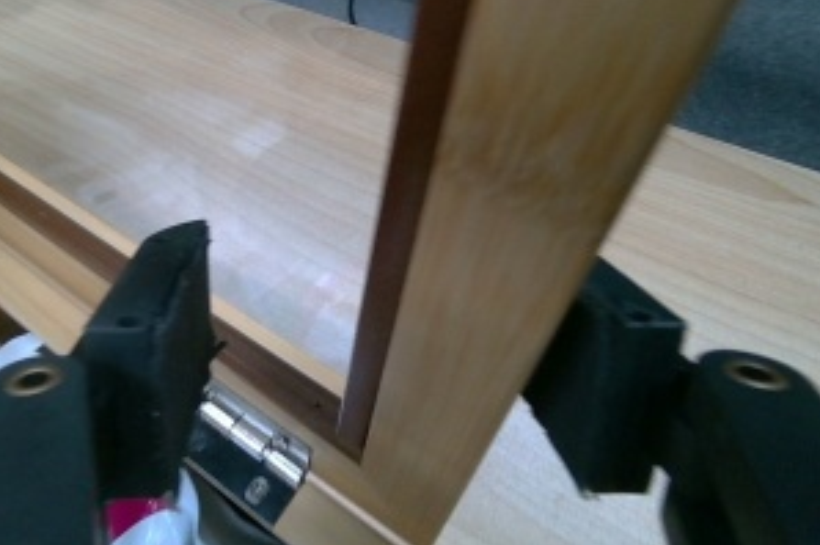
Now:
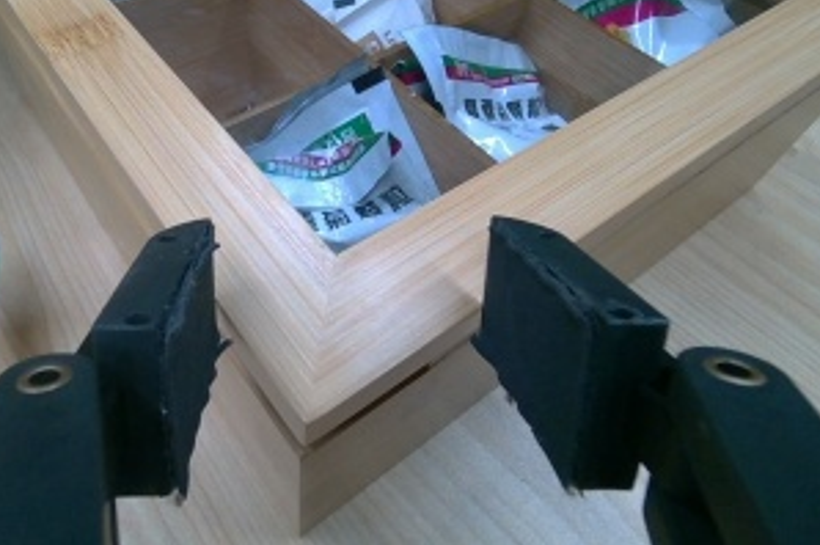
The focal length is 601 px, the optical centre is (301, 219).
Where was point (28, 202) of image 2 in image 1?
out of view
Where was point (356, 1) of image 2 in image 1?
out of view
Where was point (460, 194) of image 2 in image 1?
out of view
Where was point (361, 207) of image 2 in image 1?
out of view
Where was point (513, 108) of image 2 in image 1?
out of view
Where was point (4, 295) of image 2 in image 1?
out of view
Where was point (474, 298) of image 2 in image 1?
out of view
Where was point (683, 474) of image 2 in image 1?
on the gripper
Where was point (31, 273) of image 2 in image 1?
out of view
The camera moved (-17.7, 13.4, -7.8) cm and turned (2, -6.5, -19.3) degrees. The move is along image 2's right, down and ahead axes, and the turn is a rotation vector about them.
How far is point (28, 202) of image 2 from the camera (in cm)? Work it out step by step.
Same point in image 1: out of view, so can't triangulate
Depth by eye ≈ 23.9 cm
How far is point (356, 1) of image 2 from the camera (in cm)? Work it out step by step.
Same point in image 1: out of view, so can't triangulate
Depth by eye ≈ 21.7 cm
